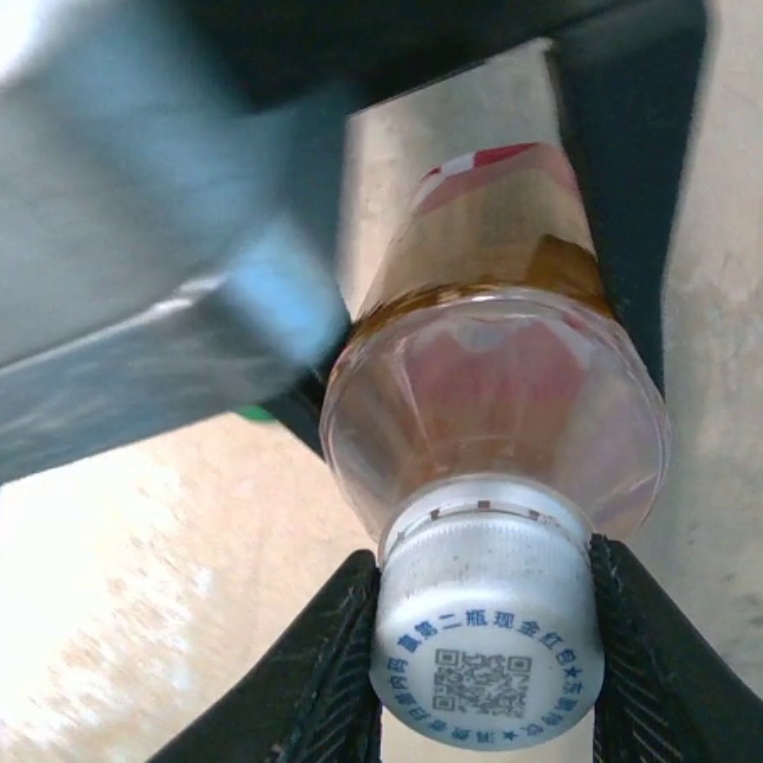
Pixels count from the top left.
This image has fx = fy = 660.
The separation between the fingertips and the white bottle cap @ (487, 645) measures 2 centimeters.
